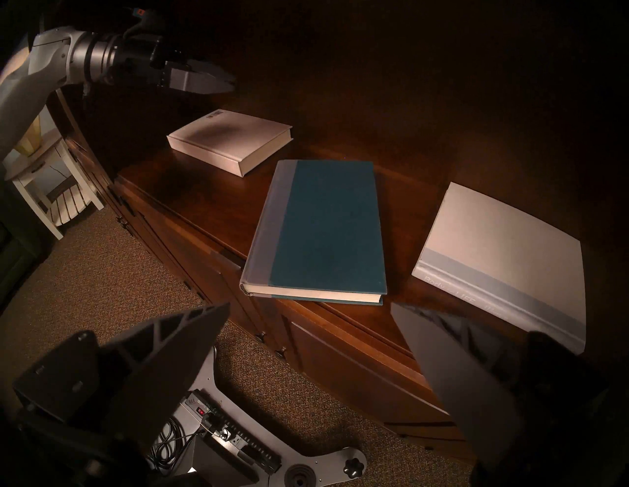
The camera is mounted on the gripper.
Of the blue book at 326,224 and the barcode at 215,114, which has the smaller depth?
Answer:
That's the blue book.
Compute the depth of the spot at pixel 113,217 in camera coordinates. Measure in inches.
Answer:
I'd estimate 59.8 inches.
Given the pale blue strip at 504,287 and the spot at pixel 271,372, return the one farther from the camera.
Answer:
The more distant is the spot at pixel 271,372.
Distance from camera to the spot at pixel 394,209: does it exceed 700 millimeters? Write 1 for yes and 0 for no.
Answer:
0
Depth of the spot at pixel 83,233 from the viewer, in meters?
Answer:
Estimated at 1.446 meters.
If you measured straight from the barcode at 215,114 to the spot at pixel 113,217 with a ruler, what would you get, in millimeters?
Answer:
Roughly 1518 millimeters.
